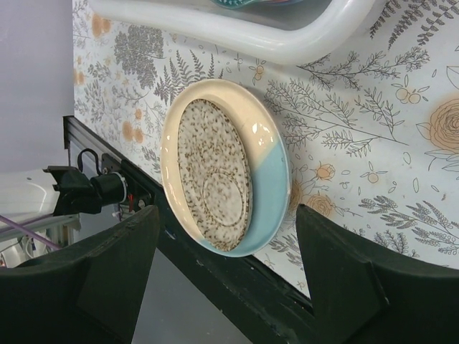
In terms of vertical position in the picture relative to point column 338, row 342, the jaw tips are further up.
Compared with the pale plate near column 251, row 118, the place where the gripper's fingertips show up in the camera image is lower.
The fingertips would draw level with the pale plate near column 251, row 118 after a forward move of 14.5 centimeters.
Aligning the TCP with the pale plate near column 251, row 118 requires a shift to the right.
